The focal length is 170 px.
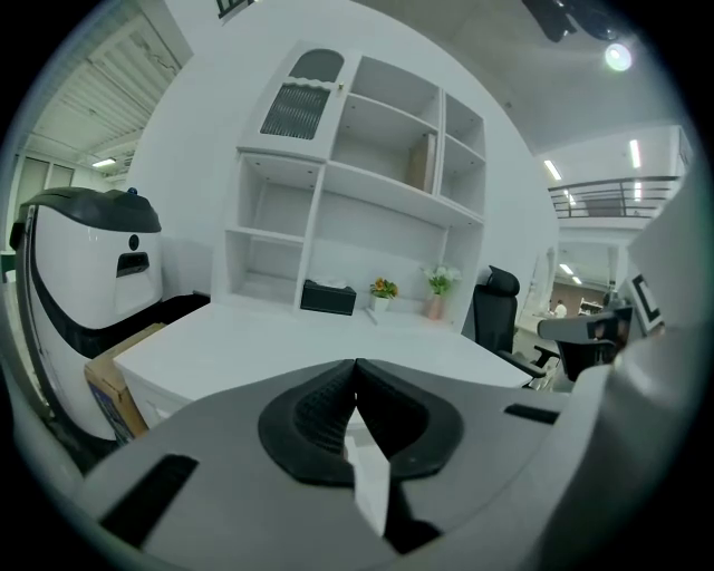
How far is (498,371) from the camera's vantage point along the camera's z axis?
367 millimetres

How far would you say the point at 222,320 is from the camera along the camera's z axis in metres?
0.369

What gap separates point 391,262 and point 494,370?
0.607 metres

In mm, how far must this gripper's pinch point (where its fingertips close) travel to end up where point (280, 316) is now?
461

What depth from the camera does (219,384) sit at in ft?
0.624

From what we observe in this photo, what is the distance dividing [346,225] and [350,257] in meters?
0.143

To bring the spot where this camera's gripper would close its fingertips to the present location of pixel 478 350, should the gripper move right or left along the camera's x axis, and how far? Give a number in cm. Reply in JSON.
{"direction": "right", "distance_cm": 44.5}

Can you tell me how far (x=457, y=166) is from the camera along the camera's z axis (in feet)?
2.257

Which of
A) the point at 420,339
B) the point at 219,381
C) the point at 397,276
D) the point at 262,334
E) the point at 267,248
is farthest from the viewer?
the point at 397,276

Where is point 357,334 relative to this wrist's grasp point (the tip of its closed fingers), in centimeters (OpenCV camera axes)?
(0.0, 11.4, 39.6)

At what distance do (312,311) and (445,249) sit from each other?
0.755m

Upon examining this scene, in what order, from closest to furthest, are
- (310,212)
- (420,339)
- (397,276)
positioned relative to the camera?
(310,212) → (420,339) → (397,276)

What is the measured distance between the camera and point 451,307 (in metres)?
0.749

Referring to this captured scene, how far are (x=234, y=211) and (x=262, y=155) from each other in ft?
0.654

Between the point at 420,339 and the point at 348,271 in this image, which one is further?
the point at 348,271

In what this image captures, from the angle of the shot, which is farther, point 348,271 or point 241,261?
point 348,271

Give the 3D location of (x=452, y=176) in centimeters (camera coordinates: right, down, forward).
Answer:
(54.7, -58.2, 77.6)

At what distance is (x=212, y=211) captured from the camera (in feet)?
1.964

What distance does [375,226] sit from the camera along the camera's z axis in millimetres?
760

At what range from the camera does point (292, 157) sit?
1.413 ft

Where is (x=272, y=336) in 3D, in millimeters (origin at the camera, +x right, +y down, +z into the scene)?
(-200, 138, 375)

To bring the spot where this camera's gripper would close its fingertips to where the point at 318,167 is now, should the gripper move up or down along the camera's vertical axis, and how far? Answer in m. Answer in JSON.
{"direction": "up", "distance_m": 0.402}

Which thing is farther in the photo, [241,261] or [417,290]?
[417,290]

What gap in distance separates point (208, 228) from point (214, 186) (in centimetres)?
19.6

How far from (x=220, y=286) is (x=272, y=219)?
0.353 metres

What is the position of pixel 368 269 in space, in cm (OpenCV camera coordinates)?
(6.5, -5.1, 78.6)

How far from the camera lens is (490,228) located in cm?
91.5
